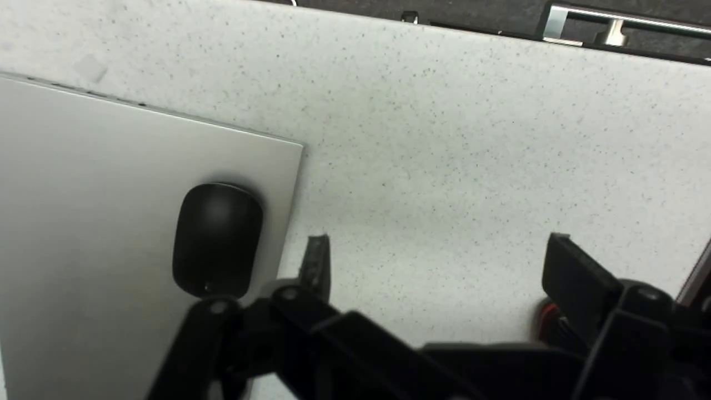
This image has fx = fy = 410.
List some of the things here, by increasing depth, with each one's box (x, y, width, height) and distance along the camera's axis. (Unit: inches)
black computer mouse: [173, 183, 90, 114], 12.5 in
silver laptop: [0, 75, 303, 325], 12.9 in
black and red object: [532, 298, 58, 59], 15.6 in

